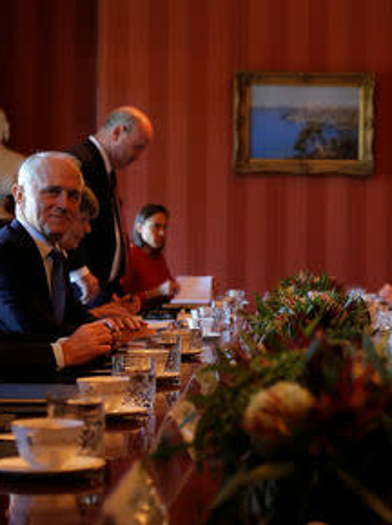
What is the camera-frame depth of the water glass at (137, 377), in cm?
247.5
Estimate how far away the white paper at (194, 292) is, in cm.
756.6
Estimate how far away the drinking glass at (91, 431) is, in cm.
182.7
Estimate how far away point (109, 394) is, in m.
2.38
